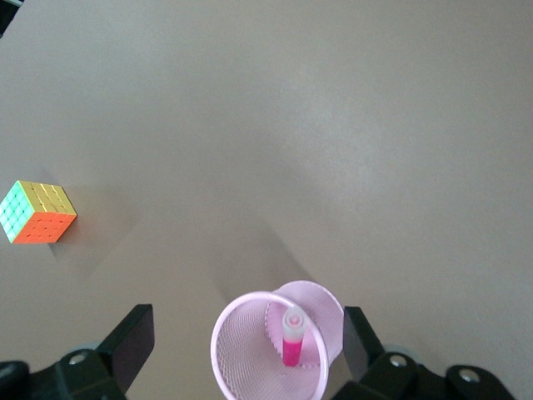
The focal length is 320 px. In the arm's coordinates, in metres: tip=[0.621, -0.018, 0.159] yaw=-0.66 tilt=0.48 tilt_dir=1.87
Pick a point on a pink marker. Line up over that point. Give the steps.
Pink marker: at (291, 337)
Going straight down, the gripper lands at: (286, 309)
Error right in the picture ≈ -0.001 m
Error up in the picture ≈ -0.020 m
Picture right, in the arm's axes = (cos(yaw), sin(yaw)) = (cos(-0.66), sin(-0.66)) = (0.790, -0.613)
Picture up, in the arm's axes = (-sin(yaw), cos(yaw)) = (0.613, 0.790)
Move = error right * picture right + error up * picture up = -0.001 * (0.790, -0.613) + (-0.020) * (0.613, 0.790) = (-0.013, -0.015) m
Goal = tip + move = (0.621, -0.018) + (-0.013, -0.015) = (0.608, -0.033) m
Distance to move = sqrt((-0.013)^2 + (-0.015)^2) = 0.01985 m
Lined up already (within 0.02 m)? 0.01985 < 0.02, so yes
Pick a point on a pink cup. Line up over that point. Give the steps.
Pink cup: at (249, 358)
Going straight down, the gripper lands at: (286, 309)
Error right in the picture ≈ -0.054 m
Error up in the picture ≈ -0.049 m
Picture right, in the arm's axes = (cos(yaw), sin(yaw)) = (cos(-0.66), sin(-0.66)) = (0.790, -0.613)
Picture up, in the arm's axes = (-sin(yaw), cos(yaw)) = (0.613, 0.790)
Move = error right * picture right + error up * picture up = -0.054 * (0.790, -0.613) + (-0.049) * (0.613, 0.790) = (-0.073, -0.006) m
Goal = tip + move = (0.621, -0.018) + (-0.073, -0.006) = (0.548, -0.024) m
Distance to move = sqrt((-0.073)^2 + (-0.006)^2) = 0.073 m
Lined up already (within 0.02 m)? 0.073 >= 0.02, so no
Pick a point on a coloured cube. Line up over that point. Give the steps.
Coloured cube: at (37, 212)
Going straight down, the gripper lands at: (286, 309)
Error right in the picture ≈ -0.345 m
Error up in the picture ≈ 0.098 m
Picture right, in the arm's axes = (cos(yaw), sin(yaw)) = (cos(-0.66), sin(-0.66)) = (0.790, -0.613)
Picture up, in the arm's axes = (-sin(yaw), cos(yaw)) = (0.613, 0.790)
Move = error right * picture right + error up * picture up = -0.345 * (0.790, -0.613) + 0.098 * (0.613, 0.790) = (-0.212, 0.289) m
Goal = tip + move = (0.621, -0.018) + (-0.212, 0.289) = (0.409, 0.271) m
Distance to move = sqrt((-0.212)^2 + 0.289^2) = 0.358 m
Lined up already (within 0.02 m)? 0.358 >= 0.02, so no
